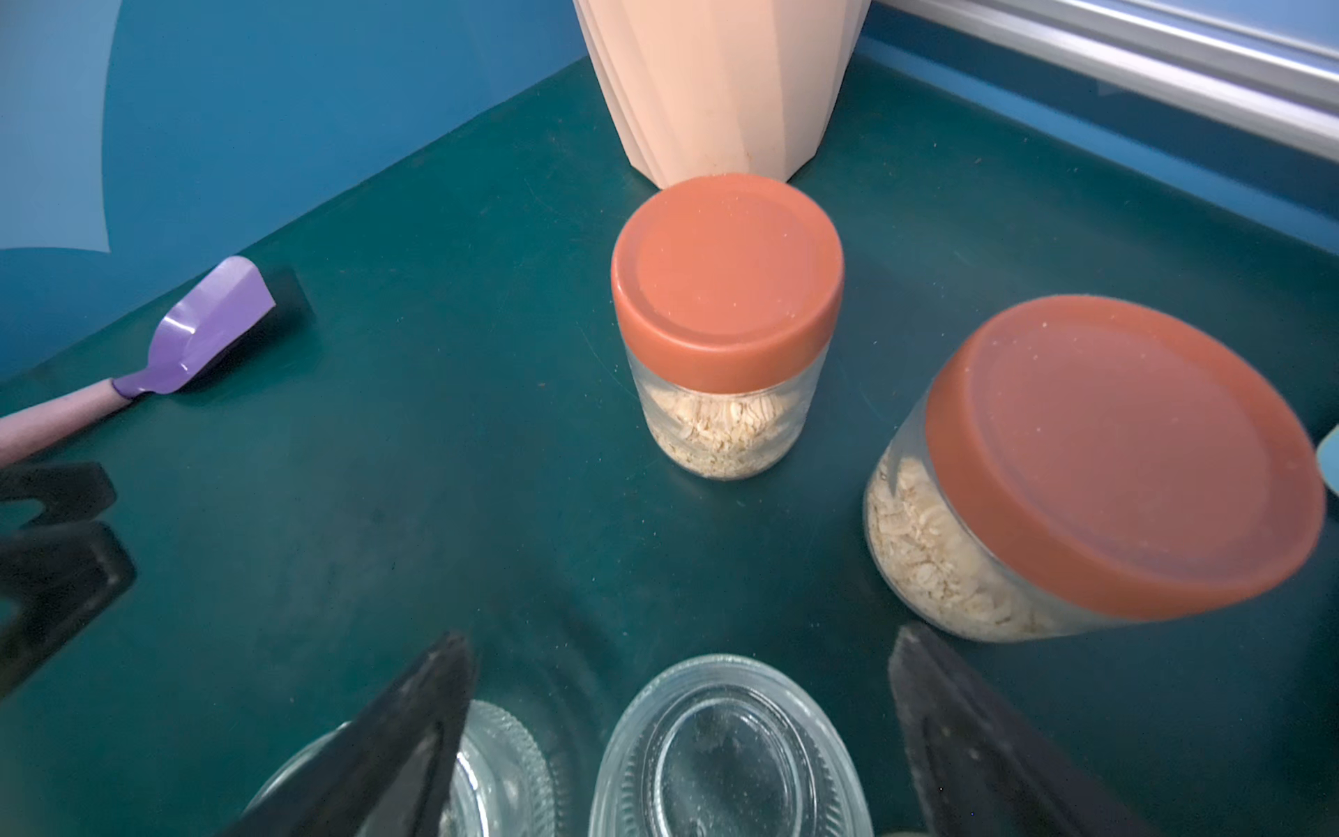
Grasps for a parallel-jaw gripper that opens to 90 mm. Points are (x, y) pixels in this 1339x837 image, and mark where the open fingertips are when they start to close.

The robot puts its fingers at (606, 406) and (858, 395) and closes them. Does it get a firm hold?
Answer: No

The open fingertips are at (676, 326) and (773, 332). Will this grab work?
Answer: No

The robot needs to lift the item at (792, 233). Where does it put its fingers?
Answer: [[612, 316], [844, 313]]

